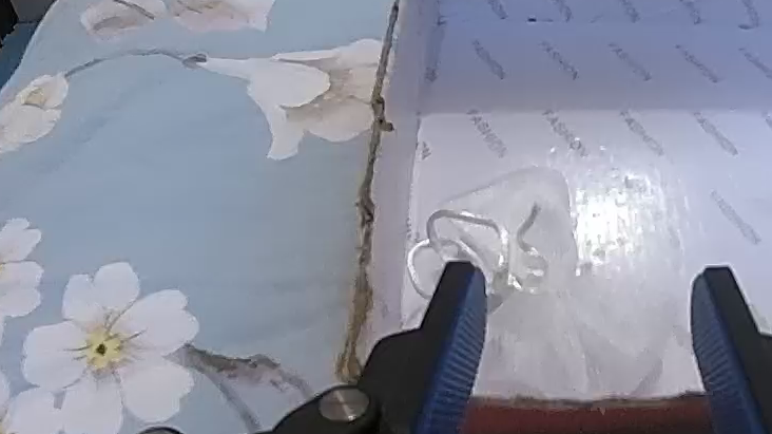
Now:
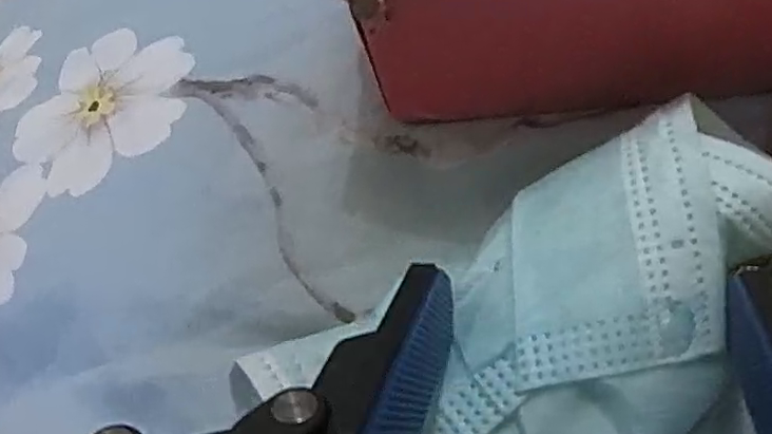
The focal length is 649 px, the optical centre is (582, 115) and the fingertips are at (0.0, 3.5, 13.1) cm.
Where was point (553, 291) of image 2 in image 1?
out of view
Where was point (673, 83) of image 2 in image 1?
out of view
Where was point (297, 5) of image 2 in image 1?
[298, 276]
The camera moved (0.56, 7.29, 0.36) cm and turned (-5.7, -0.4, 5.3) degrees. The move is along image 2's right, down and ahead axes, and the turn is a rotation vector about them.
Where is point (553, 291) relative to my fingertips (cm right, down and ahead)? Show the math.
Same point in image 1: out of view, so can't triangulate
Estimated depth ≈ 10.9 cm
Right of the camera = (x - centre x) * depth / focal length = (553 - 582) * 10.9 / 649 = -0.5 cm
Down from the camera = (y - centre y) * depth / focal length = (291 - 115) * 10.9 / 649 = 3.0 cm
Offset = (right, down, depth) - fingertips = (-0.5, 3.0, 10.9) - (0.0, 3.5, 13.1) = (-0.5, -0.5, -2.2) cm
Is that point where the fingertips would close? yes
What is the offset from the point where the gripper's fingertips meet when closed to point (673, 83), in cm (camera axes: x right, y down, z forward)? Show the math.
Same point in image 1: out of view, so can't triangulate
Estimated depth ≈ 15.6 cm
Right of the camera = (x - centre x) * depth / focal length = (673 - 582) * 15.6 / 649 = 2.2 cm
Down from the camera = (y - centre y) * depth / focal length = (83 - 115) * 15.6 / 649 = -0.8 cm
Offset = (right, down, depth) - fingertips = (2.2, -0.8, 15.6) - (0.0, 3.5, 13.1) = (2.2, -4.3, 2.5) cm
Is that point where the fingertips would close? no
